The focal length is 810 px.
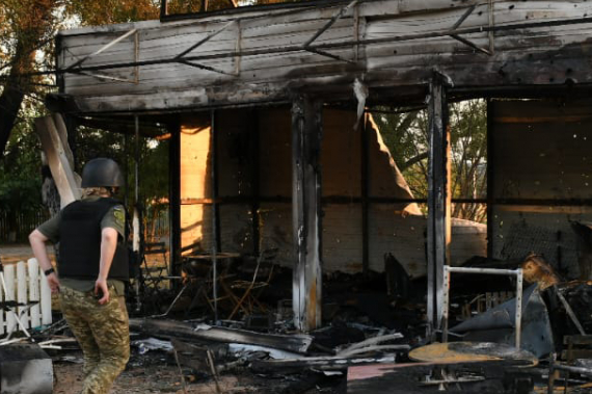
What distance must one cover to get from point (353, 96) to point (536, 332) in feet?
13.6

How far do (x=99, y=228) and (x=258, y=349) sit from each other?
150 inches

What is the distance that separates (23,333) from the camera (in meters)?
11.3

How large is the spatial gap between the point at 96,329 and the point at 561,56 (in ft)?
19.7

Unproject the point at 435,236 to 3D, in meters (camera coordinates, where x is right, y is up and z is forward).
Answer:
(1.67, -0.47, 9.64)

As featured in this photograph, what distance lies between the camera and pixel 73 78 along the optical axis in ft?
40.3

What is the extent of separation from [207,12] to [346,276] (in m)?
5.56

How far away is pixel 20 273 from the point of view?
11.4 metres

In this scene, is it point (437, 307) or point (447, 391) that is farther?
point (437, 307)

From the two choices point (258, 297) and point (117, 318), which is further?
point (258, 297)

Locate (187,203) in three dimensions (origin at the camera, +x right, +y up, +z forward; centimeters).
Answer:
(-204, -12, 1546)

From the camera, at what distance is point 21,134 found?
2056 cm

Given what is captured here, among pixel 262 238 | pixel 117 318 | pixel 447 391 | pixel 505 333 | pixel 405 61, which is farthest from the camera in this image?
pixel 262 238

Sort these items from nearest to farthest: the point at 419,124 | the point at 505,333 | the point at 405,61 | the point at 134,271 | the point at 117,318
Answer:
the point at 117,318 → the point at 505,333 → the point at 405,61 → the point at 134,271 → the point at 419,124

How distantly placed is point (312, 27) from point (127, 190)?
37.0ft

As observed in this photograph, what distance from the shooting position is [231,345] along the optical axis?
32.8 feet

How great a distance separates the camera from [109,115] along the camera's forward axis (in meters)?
12.9

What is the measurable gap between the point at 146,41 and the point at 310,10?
8.52ft

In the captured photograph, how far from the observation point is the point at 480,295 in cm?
1164

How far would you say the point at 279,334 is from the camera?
32.9ft

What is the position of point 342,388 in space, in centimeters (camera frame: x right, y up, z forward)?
(47, -192, 811)

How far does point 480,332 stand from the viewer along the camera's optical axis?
8.61 metres
